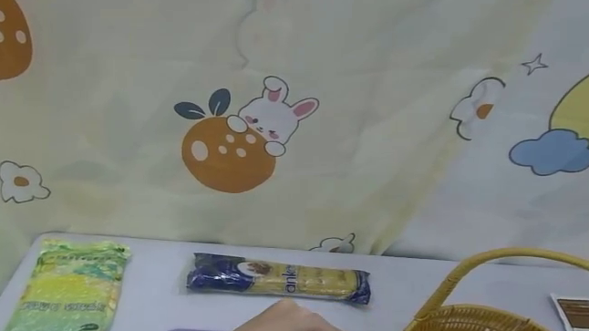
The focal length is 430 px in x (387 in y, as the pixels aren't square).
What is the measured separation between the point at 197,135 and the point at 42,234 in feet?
1.19

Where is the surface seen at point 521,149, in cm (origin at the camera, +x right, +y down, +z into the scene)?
(30.4, -2.1, 63.0)

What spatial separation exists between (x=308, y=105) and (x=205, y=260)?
0.31m

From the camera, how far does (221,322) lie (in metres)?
0.57

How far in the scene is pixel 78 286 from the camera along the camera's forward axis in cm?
57.3

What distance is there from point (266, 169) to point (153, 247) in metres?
0.26

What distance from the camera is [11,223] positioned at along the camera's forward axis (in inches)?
24.20

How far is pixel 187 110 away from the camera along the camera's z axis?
1.813 feet

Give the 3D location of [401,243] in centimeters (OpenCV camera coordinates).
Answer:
(18.5, 15.0, 75.1)

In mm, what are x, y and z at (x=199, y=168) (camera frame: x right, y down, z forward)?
(-136, 4, 604)

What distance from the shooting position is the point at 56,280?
574 mm

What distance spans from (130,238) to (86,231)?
0.08 meters

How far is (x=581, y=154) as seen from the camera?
0.63 m

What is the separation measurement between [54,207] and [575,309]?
2.785 feet

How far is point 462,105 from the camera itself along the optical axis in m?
0.58

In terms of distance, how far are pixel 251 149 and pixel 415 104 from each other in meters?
0.21

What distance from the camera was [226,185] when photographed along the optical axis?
621mm

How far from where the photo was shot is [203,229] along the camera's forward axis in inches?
27.36
